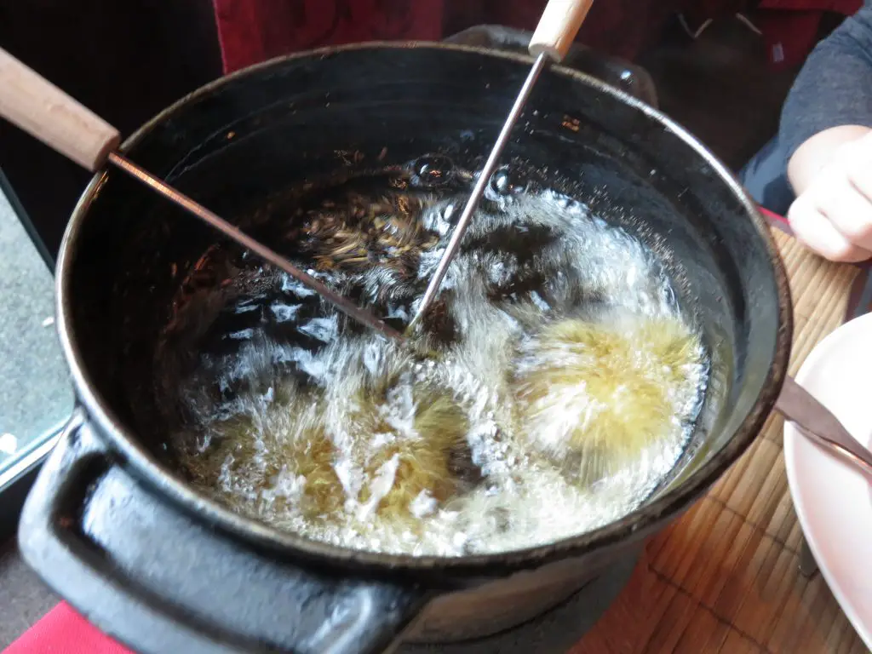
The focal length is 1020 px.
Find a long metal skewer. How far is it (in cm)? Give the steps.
Pixel: (252, 246)
Endpoints: (111, 154), (404, 337)
Apparent size = sqrt((404 - 111)^2 + (337 - 154)^2) = 345 px
Physical size: about 10.0 cm
Distance = focal length * physical size / apparent size = 1020 * 10.0 / 345 = 29.6 cm
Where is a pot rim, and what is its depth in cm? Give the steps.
Pixel: (375, 559)
Endpoints: (71, 370), (777, 392)
Apparent size = sqrt((777 - 71)^2 + (392 - 370)^2) = 706 px
Physical size: about 16.2 cm
Distance = focal length * physical size / apparent size = 1020 * 16.2 / 706 = 23.4 cm
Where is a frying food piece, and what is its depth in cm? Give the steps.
Pixel: (605, 391)
Endpoints: (521, 424), (701, 351)
Apparent size = sqrt((701 - 521)^2 + (424 - 351)^2) = 194 px
Physical size: about 6.2 cm
Distance = focal length * physical size / apparent size = 1020 * 6.2 / 194 = 32.6 cm
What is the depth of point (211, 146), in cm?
32.3
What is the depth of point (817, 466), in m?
0.330
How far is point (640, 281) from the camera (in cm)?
35.3
